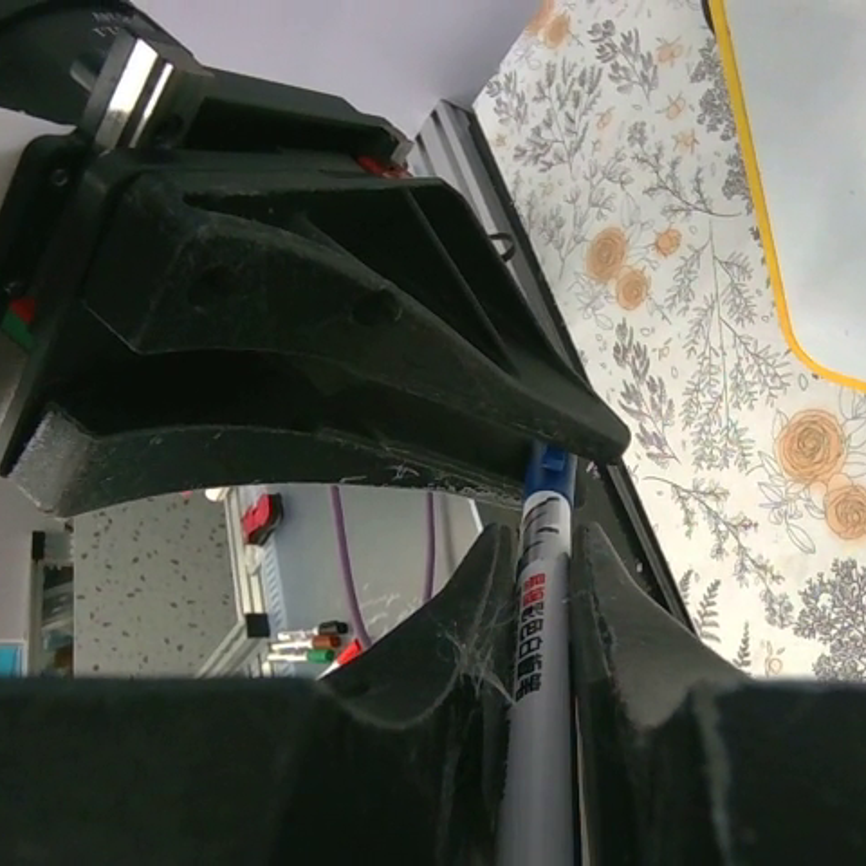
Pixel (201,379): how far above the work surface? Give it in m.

It's 0.329 m up.

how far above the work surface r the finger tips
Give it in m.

The drop is 0.274 m.

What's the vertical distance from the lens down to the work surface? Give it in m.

The camera is at 0.375 m.

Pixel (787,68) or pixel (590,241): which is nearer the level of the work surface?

Pixel (590,241) is lower.

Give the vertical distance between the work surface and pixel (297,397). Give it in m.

Its height is 0.310 m.

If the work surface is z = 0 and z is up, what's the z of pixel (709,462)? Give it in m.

It's 0.000 m up.

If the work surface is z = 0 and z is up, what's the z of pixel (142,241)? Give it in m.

It's 0.349 m up.

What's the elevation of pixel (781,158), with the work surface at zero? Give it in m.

It's 0.113 m up.

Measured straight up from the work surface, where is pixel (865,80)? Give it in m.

Its height is 0.138 m.

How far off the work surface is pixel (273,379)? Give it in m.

Its height is 0.315 m.

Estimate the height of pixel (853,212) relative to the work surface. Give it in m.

It's 0.098 m up.

